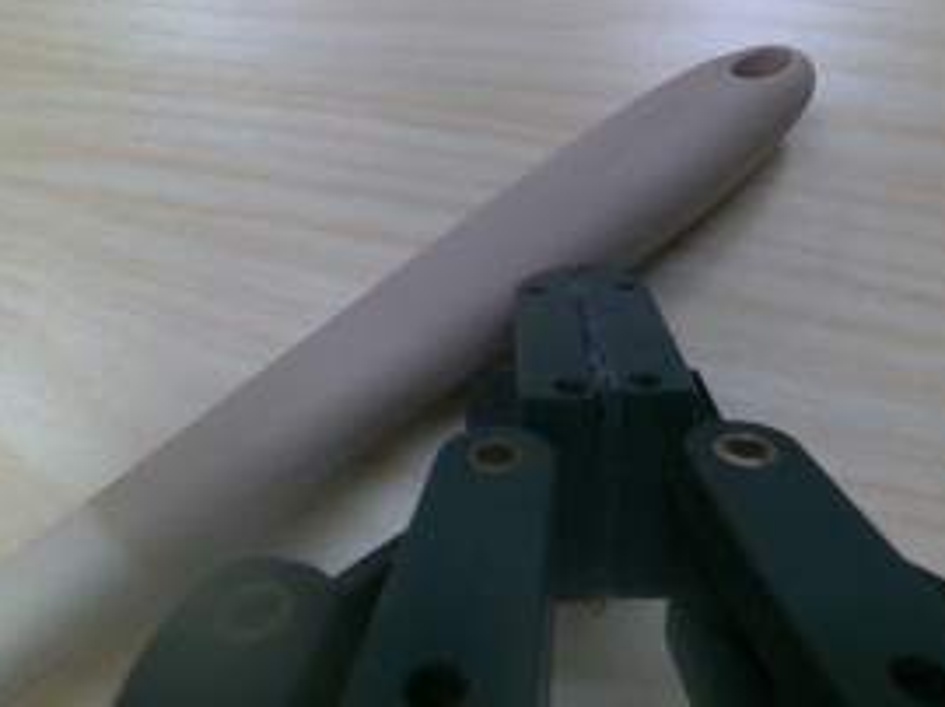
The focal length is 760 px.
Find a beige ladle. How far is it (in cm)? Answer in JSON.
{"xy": [467, 302], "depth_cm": 9.3}
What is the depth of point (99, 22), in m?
0.150
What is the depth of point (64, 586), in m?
0.076
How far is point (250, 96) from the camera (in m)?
0.141
